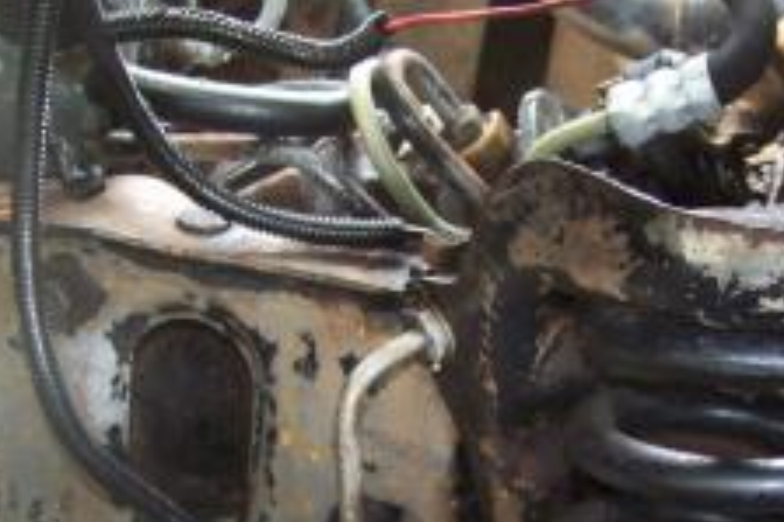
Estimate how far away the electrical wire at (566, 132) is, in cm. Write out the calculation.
Edges: (523, 159), (607, 118)
Physical size ≈ 3.6 cm
Apparent size = √((607 - 523)² + (159 - 118)²) = 93 px
Focal length ≈ 1820 px
Distance from the camera = focal length × physical size / apparent size = 1820 × 3.6 / 93 = 70.5 cm
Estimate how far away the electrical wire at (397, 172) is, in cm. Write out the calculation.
Edges: (355, 65), (444, 243)
Physical size ≈ 7.8 cm
Apparent size = √((444 - 355)² + (243 - 65)²) = 199 px
Distance from the camera = focal length × physical size / apparent size = 1820 × 7.8 / 199 = 71.3 cm
